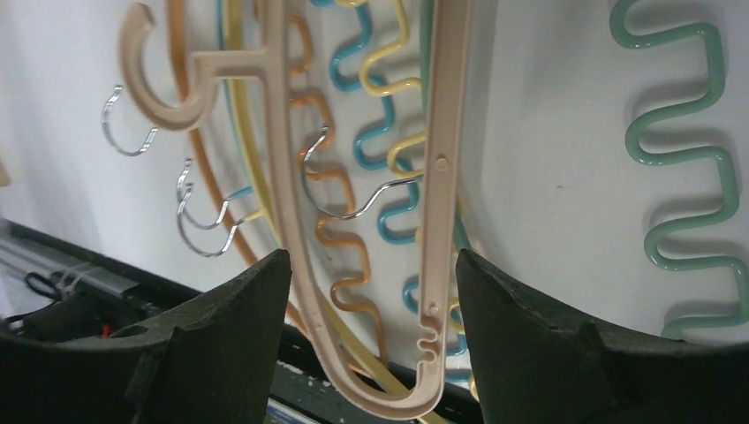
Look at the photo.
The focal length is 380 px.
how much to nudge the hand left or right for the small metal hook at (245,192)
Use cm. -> 9.0 cm left.
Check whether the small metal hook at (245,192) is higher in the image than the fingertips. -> Yes.
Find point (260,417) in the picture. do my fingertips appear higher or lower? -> Higher.
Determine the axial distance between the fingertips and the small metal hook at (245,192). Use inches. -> About 3.8 in.
